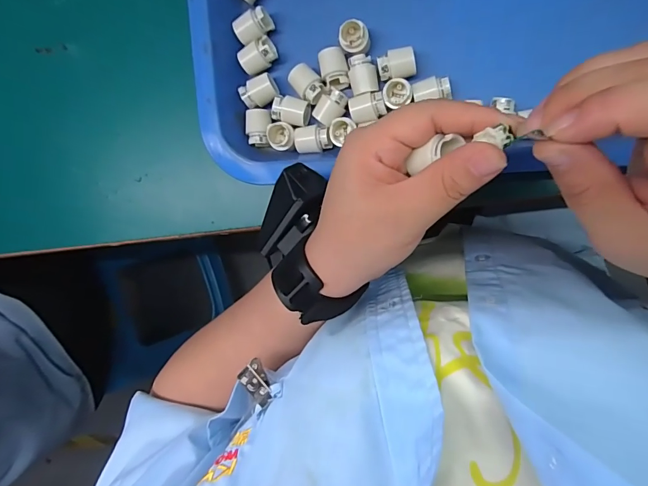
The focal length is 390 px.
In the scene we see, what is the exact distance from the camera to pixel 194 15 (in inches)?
11.74

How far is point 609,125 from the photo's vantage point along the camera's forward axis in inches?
4.76

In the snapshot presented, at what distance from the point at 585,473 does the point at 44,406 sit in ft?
2.176

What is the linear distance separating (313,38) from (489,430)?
299 mm

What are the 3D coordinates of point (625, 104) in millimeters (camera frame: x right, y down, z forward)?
(98, -45, 117)

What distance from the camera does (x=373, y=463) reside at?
16.9 centimetres

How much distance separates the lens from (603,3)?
0.840ft

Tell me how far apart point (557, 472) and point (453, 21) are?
28.8 cm

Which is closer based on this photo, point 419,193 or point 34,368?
point 419,193

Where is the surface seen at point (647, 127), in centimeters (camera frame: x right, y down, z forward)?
(10.4, -3.7, 11.5)

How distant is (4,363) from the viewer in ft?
1.864

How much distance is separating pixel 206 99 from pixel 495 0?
224 mm

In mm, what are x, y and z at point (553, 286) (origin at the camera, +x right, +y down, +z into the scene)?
(146, 28, 232)

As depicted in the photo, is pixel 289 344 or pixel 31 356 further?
pixel 31 356

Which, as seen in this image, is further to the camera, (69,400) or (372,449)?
(69,400)

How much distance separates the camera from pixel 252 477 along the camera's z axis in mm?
189

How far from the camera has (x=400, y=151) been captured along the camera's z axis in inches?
7.24

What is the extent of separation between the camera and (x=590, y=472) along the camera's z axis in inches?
5.22

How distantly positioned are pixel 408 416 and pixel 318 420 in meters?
0.043

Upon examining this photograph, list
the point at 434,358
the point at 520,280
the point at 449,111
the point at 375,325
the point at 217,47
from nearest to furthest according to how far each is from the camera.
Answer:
the point at 449,111
the point at 434,358
the point at 375,325
the point at 520,280
the point at 217,47

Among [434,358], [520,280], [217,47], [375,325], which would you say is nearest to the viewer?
[434,358]

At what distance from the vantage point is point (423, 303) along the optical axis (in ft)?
0.776

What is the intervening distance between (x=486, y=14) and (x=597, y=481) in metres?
0.291
